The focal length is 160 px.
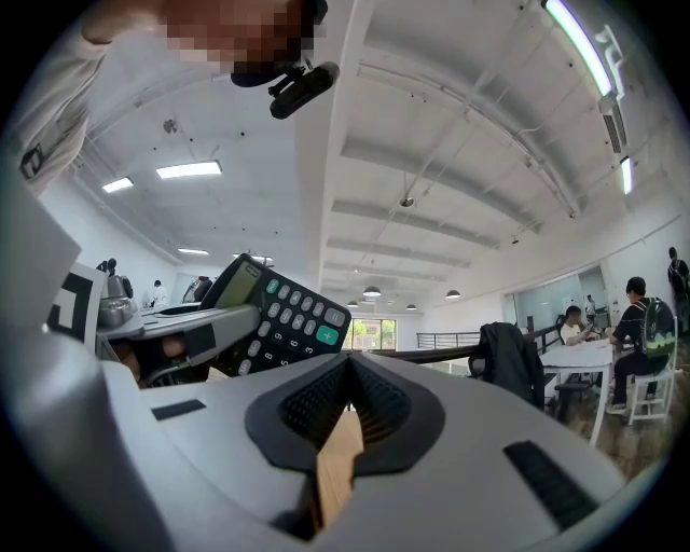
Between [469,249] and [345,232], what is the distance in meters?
4.18

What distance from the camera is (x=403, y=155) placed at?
222.8 cm

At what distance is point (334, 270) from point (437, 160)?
4767 mm

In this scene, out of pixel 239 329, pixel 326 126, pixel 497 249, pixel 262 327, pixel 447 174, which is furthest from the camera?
pixel 497 249

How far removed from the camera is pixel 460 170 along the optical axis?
2.26 meters

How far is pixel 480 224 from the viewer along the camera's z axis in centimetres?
358.4

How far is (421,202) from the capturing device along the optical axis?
10.676 feet

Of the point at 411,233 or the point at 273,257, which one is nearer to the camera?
the point at 411,233

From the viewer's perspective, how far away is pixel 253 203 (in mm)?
3495

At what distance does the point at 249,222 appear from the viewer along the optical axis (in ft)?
13.91

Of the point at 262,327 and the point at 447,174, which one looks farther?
the point at 447,174

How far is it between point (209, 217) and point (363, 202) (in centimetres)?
450.3

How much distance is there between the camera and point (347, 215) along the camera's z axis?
11.886 feet

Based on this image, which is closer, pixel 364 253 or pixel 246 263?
pixel 246 263

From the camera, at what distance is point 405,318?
7.08 meters

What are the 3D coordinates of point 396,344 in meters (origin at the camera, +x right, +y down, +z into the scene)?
(2.119, 3.093, 6.713)

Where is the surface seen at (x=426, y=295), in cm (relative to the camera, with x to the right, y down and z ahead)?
(367.0, 101.5, 719.0)

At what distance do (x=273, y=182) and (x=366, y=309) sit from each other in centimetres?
597.5

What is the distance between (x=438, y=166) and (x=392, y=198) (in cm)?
116.3

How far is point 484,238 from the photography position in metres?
4.16

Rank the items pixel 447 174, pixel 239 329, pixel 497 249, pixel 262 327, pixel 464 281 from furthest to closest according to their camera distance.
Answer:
pixel 464 281 > pixel 497 249 > pixel 447 174 > pixel 262 327 > pixel 239 329

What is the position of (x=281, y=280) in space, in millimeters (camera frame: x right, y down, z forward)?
(-71, 7, 168)

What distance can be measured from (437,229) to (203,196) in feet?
20.08
